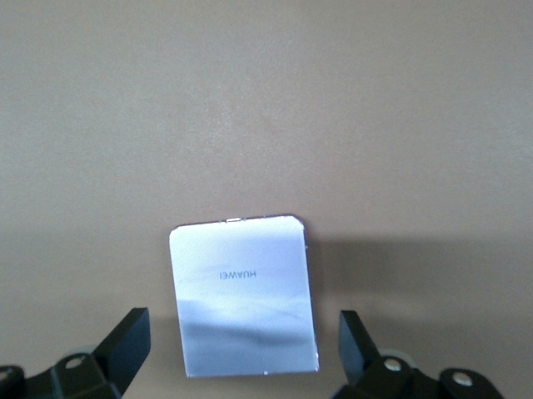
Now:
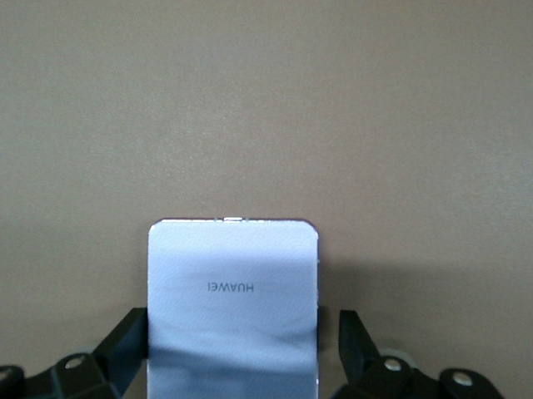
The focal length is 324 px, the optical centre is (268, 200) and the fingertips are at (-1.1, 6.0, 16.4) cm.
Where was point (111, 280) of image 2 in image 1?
[145, 276]
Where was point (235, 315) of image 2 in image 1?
[244, 296]
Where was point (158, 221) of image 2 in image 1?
[175, 227]
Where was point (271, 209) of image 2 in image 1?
[266, 207]
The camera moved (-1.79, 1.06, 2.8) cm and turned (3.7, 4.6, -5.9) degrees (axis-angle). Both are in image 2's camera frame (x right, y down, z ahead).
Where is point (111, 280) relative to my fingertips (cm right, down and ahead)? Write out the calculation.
Same point in image 1: (145, 276)
Lens distortion: small
With the camera's turn undone = (145, 276) rotated by (-3.7, -4.6, 5.9) degrees = (103, 286)
Shift in x = 103 - 111 = -8 px, too small to triangulate
Depth: about 15.5 cm
Right of the camera = (x - centre x) * depth / focal length = (111 - 268) * 15.5 / 324 = -7.5 cm
Down from the camera = (y - centre y) * depth / focal length = (280 - 200) * 15.5 / 324 = 3.8 cm
From the fingertips = (right, down, depth) - fingertips = (-7.5, 3.8, 15.5) - (-1.1, 6.0, 16.4) = (-6.4, -2.2, -0.9) cm
Between the fingers? no
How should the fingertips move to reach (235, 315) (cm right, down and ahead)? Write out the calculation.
Same point in image 1: (244, 296)
Lens distortion: small
With the camera's turn undone = (244, 296) rotated by (-3.7, -4.6, 5.9) degrees = (206, 316)
Shift in x = 206 - 235 = -29 px
Pixels from centre = 206 - 268 = -62 px
Depth = (focal length * move right - pixels from centre * move ahead) / shift = (324 * (-1.79) - (-62) * 2.8) / (-29) = (-579.96 - (-173.6)) / (-29) = -406.36 / (-29) = 14.0 cm
Right of the camera = (x - centre x) * depth / focal length = (235 - 268) * 14.0 / 324 = -1.4 cm
Down from the camera = (y - centre y) * depth / focal length = (315 - 200) * 14.0 / 324 = 5.0 cm
From the fingertips = (right, down, depth) - fingertips = (-1.4, 5.0, 14.0) - (-1.1, 6.0, 16.4) = (-0.3, -1.0, -2.4) cm
Between the fingers? maybe
